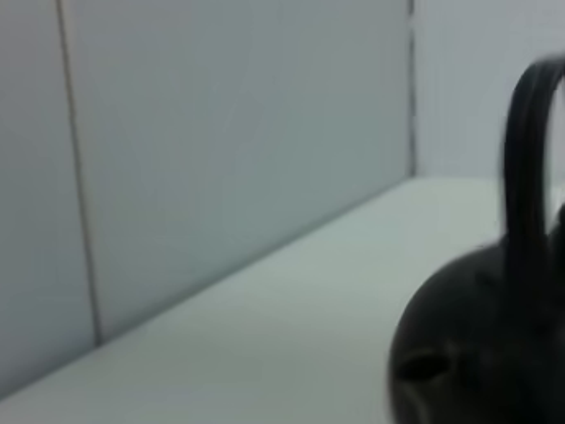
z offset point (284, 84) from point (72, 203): 0.16 metres
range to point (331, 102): 0.74 metres
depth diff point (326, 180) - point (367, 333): 0.20 metres
